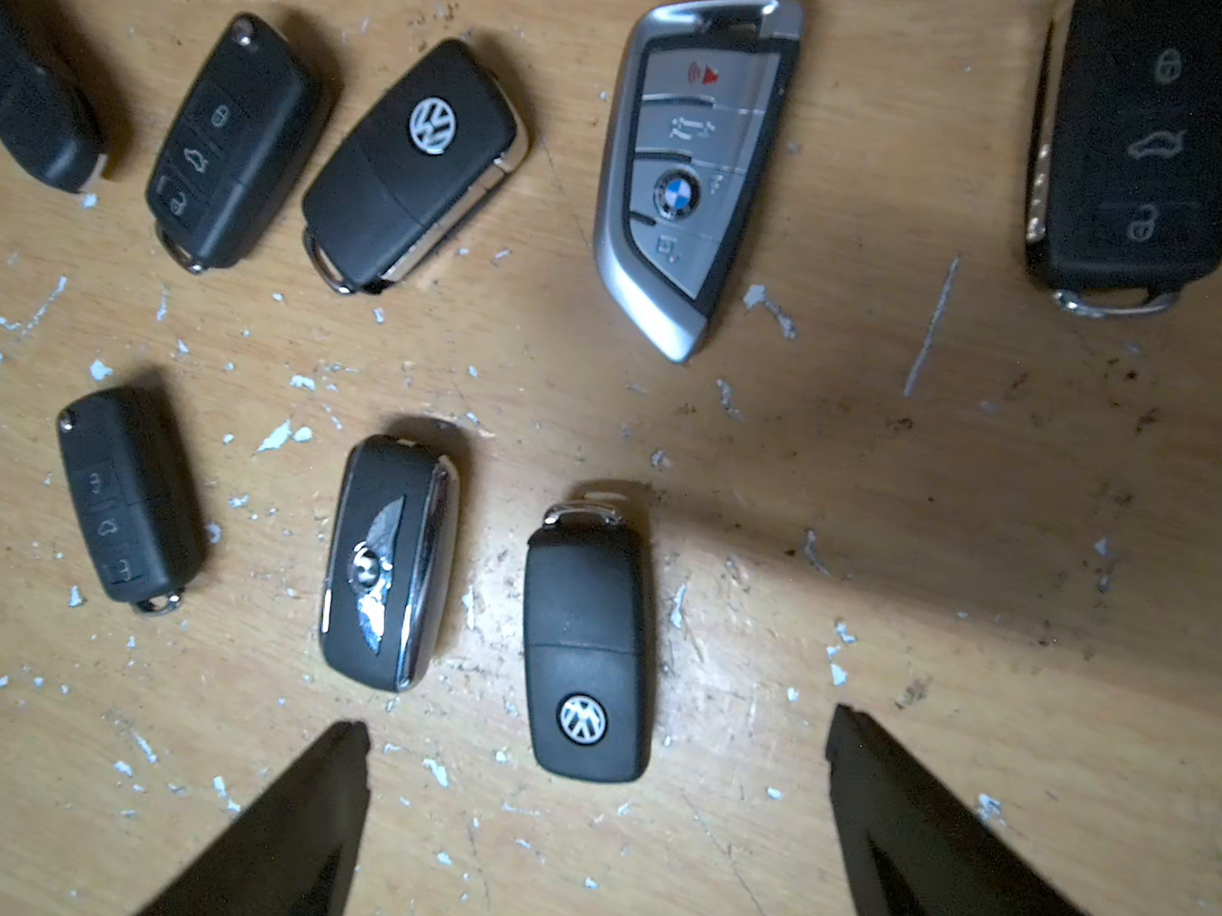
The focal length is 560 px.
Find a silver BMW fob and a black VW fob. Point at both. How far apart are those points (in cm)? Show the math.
Silver BMW fob: pixel (693, 169), depth ≈ 12.9 cm
Black VW fob: pixel (585, 651), depth ≈ 14.1 cm
Gap in the image plane ≈ 11.1 cm
Depth gap = 14.1 - 12.9 = 1.2 cm
Total distance = √(gap in the image plane² + depth gap²) = √(11.1² + 1.2²) = 11.2 cm
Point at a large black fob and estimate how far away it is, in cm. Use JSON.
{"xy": [1150, 117], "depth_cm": 10.9}
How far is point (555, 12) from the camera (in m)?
0.147
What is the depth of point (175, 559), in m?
0.176
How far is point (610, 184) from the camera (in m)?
0.135
